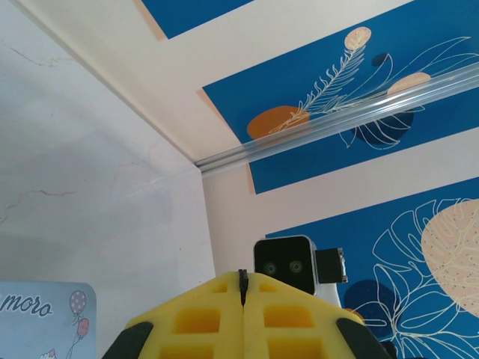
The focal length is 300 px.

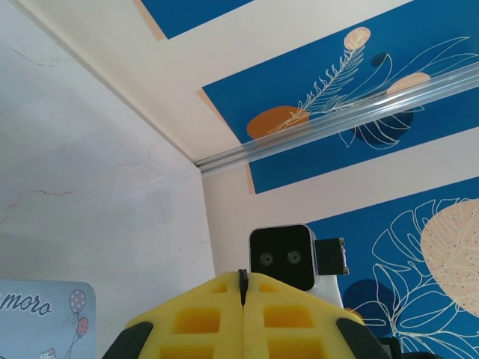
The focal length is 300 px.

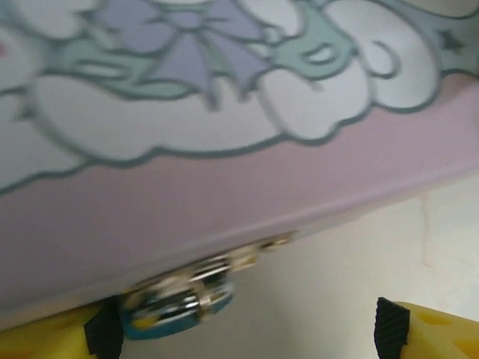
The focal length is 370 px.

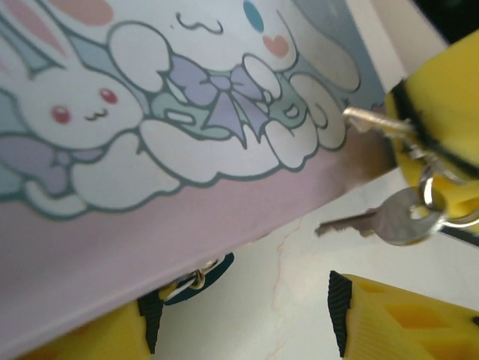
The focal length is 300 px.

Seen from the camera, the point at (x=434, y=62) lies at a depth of five centimetres.
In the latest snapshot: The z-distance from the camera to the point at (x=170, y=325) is eleven centimetres.
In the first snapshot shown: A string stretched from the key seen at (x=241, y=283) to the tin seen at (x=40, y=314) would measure nineteen centimetres.
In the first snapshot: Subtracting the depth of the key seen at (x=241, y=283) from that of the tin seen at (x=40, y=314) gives twelve centimetres.
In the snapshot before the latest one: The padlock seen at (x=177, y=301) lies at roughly nine centimetres from the camera.
